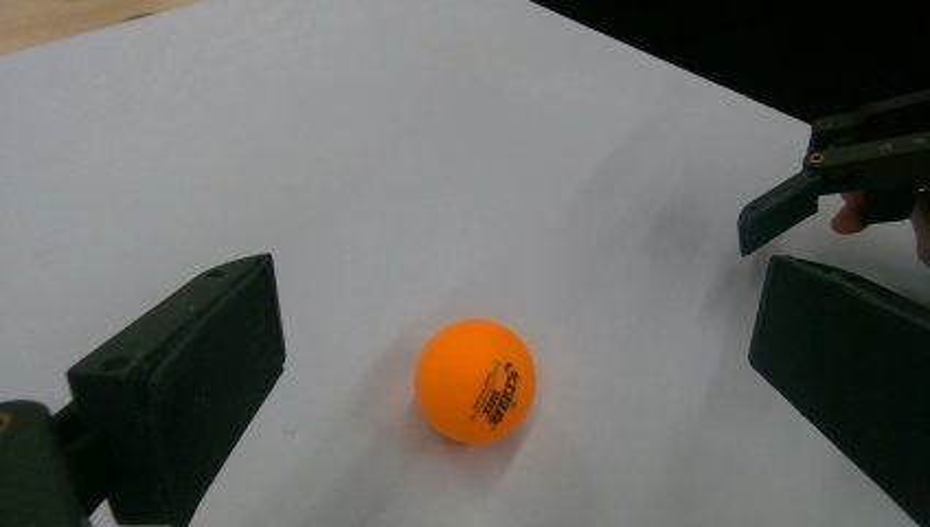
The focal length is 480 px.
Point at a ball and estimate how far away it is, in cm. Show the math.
Pixel: (477, 380)
Edges: (475, 319), (475, 444)
Size in pixels = 444 − 319 = 125 px
Real size ≈ 3.9 cm
Depth = focal length × real size / size in pixels = 480 × 3.9 / 125 = 15.0 cm
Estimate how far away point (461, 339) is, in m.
0.15
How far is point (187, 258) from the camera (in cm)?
19.2
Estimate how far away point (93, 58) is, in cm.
26.1
